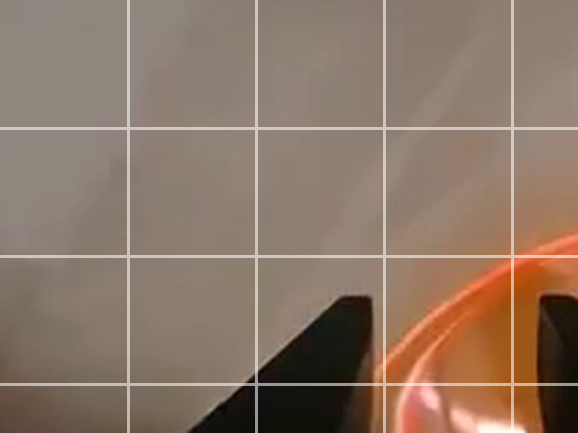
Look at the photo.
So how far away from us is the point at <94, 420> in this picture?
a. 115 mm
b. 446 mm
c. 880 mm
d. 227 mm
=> d
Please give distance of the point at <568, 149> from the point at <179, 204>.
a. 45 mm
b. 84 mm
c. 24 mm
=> b
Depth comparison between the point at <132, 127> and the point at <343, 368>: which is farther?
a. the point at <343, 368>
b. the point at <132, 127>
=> b
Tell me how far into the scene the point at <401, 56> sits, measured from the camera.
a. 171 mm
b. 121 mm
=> a
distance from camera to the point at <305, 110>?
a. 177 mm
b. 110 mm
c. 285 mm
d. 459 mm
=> a
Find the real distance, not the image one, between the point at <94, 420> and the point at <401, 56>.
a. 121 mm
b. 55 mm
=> a
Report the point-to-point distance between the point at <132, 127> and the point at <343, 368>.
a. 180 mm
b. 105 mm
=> b
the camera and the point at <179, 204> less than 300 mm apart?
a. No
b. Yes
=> b
